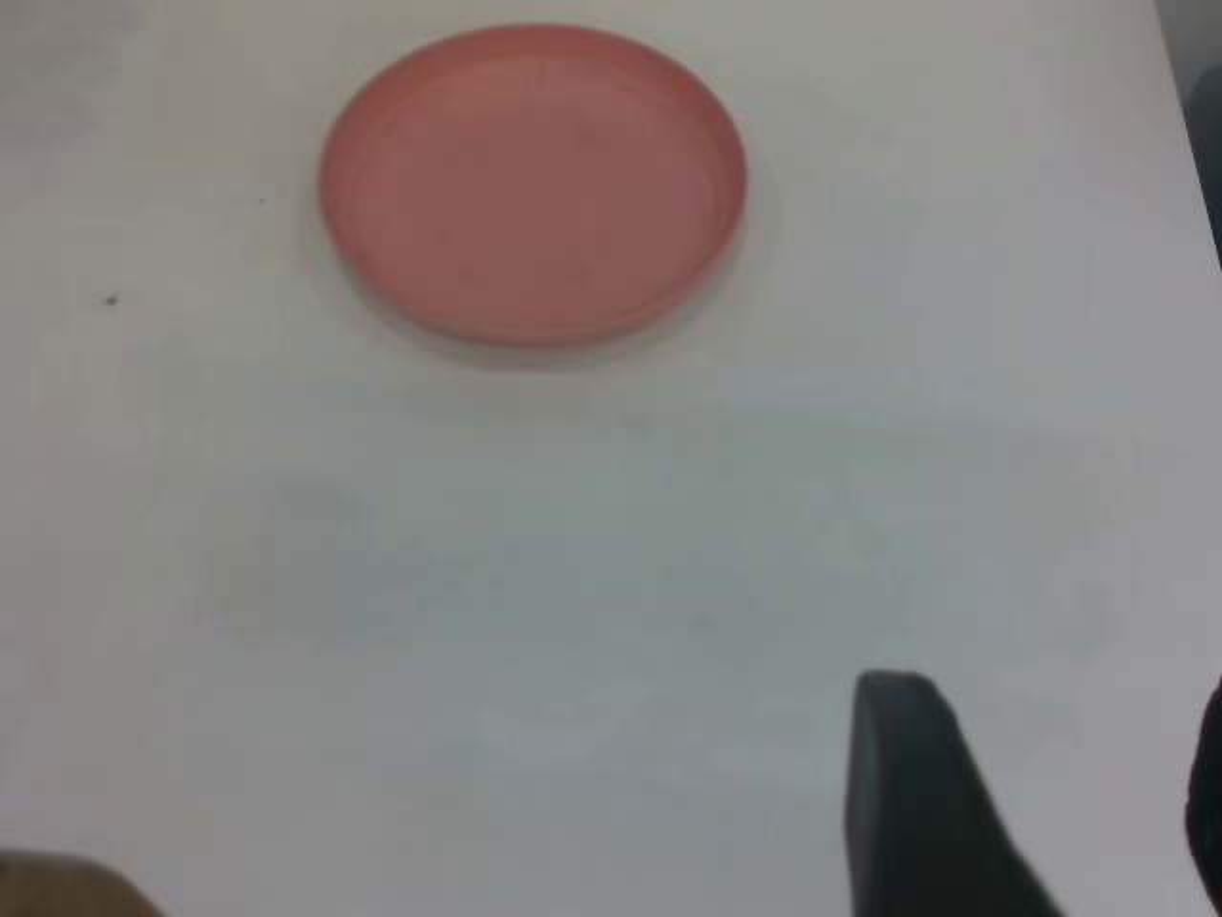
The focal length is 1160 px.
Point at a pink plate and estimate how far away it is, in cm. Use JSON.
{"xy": [531, 182], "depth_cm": 57.2}
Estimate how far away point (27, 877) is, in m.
0.403
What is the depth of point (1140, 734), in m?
0.431
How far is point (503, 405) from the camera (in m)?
0.507
